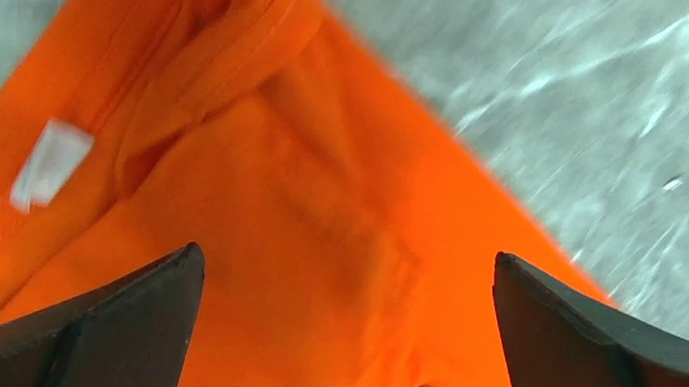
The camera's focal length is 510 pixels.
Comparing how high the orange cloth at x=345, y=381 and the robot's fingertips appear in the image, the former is lower.
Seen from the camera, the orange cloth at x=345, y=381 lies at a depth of 24 centimeters.
